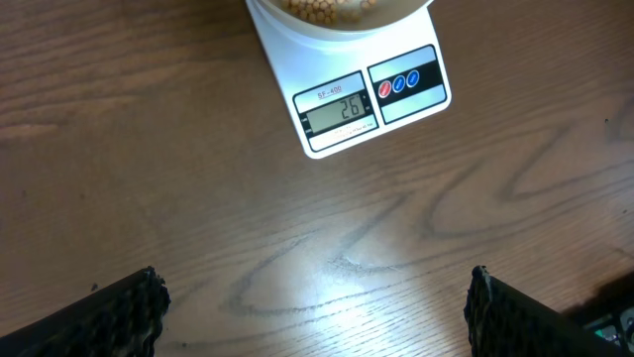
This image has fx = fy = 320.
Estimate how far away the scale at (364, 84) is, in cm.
29.3
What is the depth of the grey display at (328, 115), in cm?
29.7
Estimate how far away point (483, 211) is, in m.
0.336
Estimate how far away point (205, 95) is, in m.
0.294
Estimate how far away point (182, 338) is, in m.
0.310
